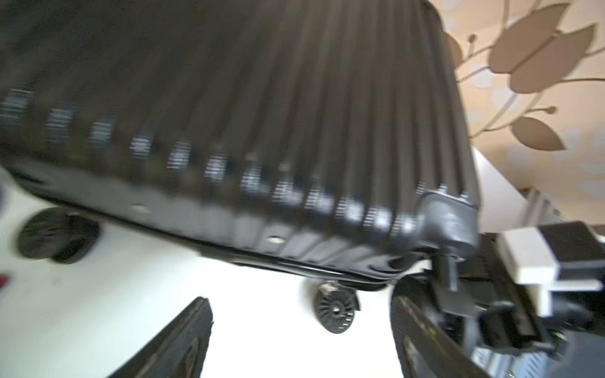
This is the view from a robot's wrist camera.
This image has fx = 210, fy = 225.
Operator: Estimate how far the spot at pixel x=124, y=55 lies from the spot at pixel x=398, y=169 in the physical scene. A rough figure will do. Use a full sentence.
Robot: The vector from the spot at pixel x=398, y=169 to the spot at pixel x=124, y=55 has a length of 19 centimetres.
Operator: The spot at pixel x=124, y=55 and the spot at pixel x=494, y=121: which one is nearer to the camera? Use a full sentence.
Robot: Out of the spot at pixel x=124, y=55 and the spot at pixel x=494, y=121, closest to the camera is the spot at pixel x=124, y=55.
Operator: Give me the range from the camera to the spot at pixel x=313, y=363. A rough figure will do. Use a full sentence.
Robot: Seen from the camera, the spot at pixel x=313, y=363 lies at a depth of 27 centimetres.
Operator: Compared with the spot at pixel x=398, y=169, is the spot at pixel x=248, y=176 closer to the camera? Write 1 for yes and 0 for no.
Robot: 1
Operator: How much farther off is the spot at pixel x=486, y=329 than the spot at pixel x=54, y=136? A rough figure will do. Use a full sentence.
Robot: Taking the spot at pixel x=54, y=136 as the reference, the spot at pixel x=486, y=329 is farther away by 11 centimetres.
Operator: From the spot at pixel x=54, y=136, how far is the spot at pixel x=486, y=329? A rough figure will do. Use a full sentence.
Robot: The spot at pixel x=486, y=329 lies at a distance from the spot at pixel x=54, y=136 of about 38 centimetres.
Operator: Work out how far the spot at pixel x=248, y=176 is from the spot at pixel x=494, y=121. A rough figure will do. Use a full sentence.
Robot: The distance from the spot at pixel x=248, y=176 to the spot at pixel x=494, y=121 is 70 centimetres.
